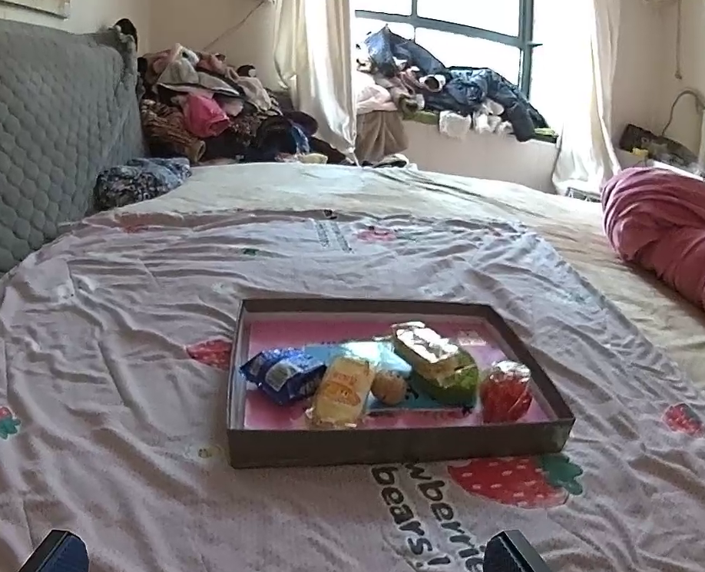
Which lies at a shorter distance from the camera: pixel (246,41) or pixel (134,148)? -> pixel (134,148)
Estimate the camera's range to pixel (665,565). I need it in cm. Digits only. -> 25.6
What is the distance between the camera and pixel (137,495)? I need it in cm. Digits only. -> 28.9
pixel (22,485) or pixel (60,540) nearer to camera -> pixel (60,540)
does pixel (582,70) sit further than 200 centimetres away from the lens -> yes
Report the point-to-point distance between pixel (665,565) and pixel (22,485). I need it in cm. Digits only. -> 49.9
